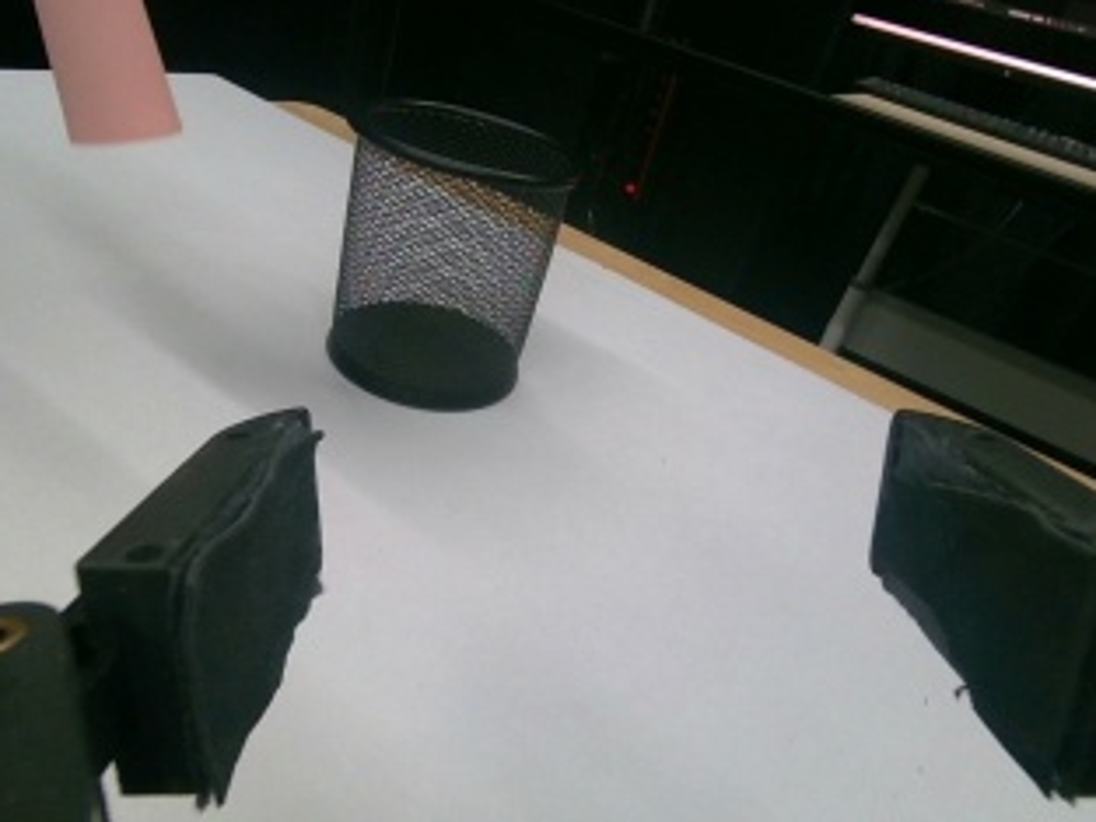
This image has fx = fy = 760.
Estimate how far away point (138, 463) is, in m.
0.24
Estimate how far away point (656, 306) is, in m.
0.46
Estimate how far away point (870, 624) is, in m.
0.26
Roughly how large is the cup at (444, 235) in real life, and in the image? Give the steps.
Actual size ≈ 12.7 cm
Edges: (408, 402), (472, 112)
Size in pixels = sqrt((472 - 408)^2 + (402 - 112)^2) = 297 px
